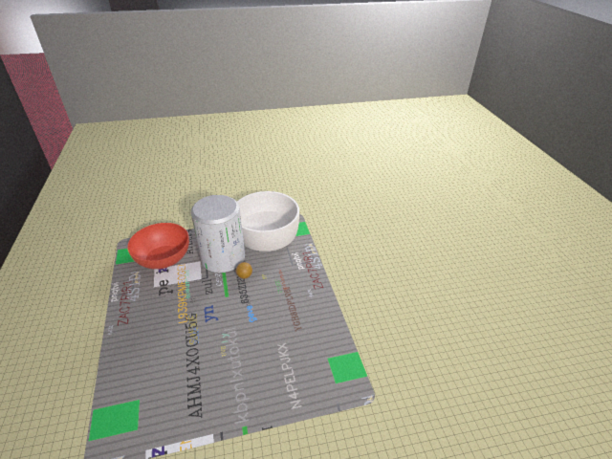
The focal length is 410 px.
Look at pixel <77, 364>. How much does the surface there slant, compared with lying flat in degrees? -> around 0°
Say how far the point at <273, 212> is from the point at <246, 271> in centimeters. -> around 17.6 cm
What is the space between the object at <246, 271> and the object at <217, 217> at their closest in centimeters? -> around 0.8 cm
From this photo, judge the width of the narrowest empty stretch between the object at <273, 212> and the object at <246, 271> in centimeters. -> around 4.7 cm
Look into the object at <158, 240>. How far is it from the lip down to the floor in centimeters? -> around 3.6 cm
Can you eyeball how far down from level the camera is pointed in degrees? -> around 40°
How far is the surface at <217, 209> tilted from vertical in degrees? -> around 90°
